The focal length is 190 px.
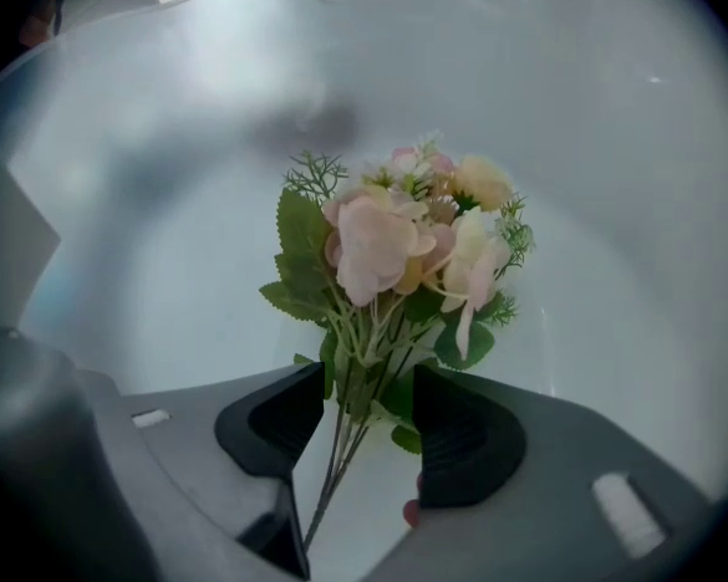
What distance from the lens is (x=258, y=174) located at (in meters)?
0.221

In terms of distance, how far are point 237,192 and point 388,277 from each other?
27.7 cm

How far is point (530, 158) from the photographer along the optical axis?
0.660ft

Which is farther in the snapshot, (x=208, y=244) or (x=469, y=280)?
(x=208, y=244)

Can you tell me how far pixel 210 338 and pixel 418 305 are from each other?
0.244 metres

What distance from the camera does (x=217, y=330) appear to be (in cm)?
19.4

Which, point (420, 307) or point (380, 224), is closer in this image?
point (380, 224)

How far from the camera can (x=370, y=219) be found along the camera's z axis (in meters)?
0.064

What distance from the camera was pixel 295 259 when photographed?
8.3 centimetres

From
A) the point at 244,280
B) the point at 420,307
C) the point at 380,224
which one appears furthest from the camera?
the point at 244,280

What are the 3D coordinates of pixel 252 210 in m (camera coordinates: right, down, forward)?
(-0.146, -0.102, 0.212)

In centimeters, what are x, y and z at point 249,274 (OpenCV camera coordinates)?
(-13.1, -1.8, 19.8)

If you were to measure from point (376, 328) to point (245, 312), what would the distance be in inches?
6.89

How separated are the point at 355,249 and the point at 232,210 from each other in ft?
0.817

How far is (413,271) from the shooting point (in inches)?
2.97

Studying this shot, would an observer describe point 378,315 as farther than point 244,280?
No

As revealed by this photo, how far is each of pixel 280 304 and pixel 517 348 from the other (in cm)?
24.5

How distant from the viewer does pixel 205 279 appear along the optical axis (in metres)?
0.204

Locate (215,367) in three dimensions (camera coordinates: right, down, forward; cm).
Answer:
(-17.8, 9.4, 18.8)

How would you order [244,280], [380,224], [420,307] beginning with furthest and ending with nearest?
[244,280] → [420,307] → [380,224]

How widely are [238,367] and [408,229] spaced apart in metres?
0.228

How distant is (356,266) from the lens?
0.069 metres

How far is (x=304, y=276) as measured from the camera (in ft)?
0.279
